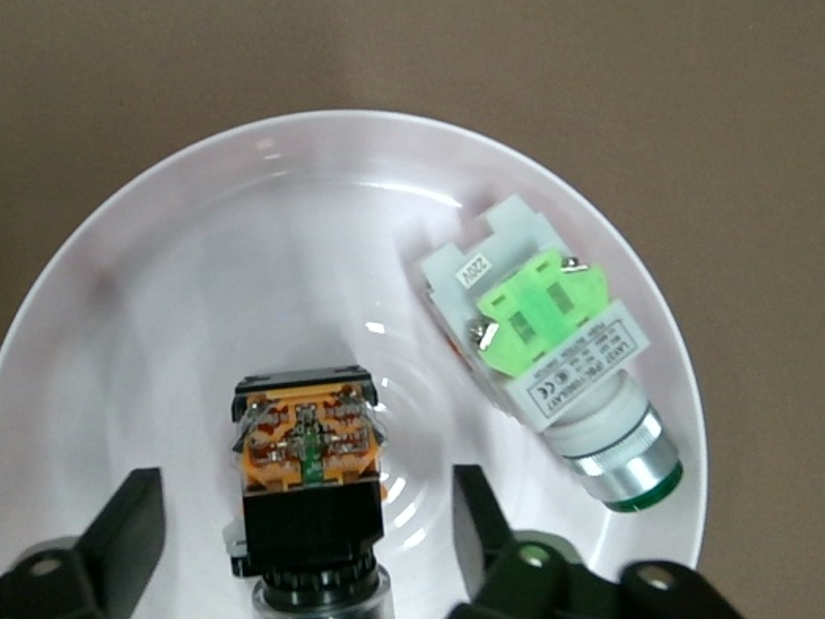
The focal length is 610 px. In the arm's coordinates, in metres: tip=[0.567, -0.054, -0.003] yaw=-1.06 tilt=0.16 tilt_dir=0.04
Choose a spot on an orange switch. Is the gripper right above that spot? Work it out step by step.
Orange switch: at (306, 451)
Where the gripper would land: (306, 487)
Offset right in the picture ≈ -0.001 m
Offset up in the picture ≈ 0.015 m
Picture right, in the arm's axes = (cos(yaw), sin(yaw)) = (cos(-1.06), sin(-1.06)) = (0.489, -0.872)
Picture up, in the arm's axes = (-sin(yaw), cos(yaw)) = (0.872, 0.489)
Move = offset right * picture right + offset up * picture up = -0.001 * (0.489, -0.872) + 0.015 * (0.872, 0.489) = (0.013, 0.008) m
New position = tip + move = (0.567, -0.054) + (0.013, 0.008) = (0.580, -0.046) m
Length of the move = sqrt(0.013^2 + 0.008^2) = 0.015 m
Lined up (within 0.02 m)? 0.015 < 0.02, so yes
